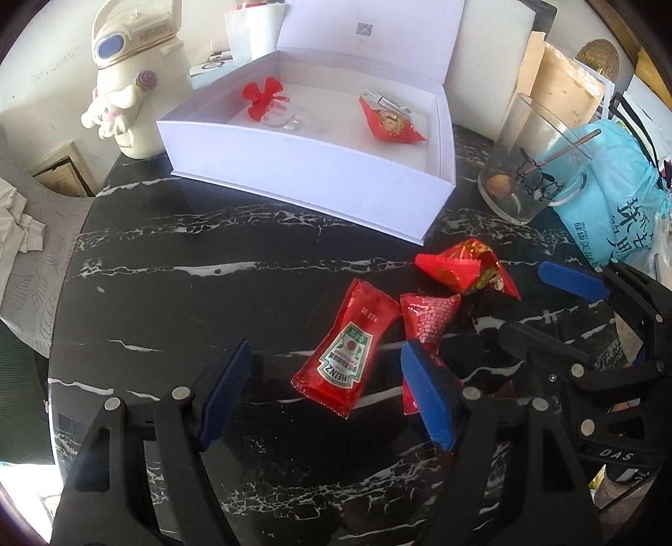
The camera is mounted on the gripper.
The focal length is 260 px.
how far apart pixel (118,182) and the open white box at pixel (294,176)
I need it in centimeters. Close to 19.7 centimeters.
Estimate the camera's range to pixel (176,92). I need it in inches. I'd say 6.4 inches.
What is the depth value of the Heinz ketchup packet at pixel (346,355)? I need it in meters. The depth is 0.131 meters.
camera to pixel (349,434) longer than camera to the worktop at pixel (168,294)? no
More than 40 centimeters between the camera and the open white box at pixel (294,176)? no
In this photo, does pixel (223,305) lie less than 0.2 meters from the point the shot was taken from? yes
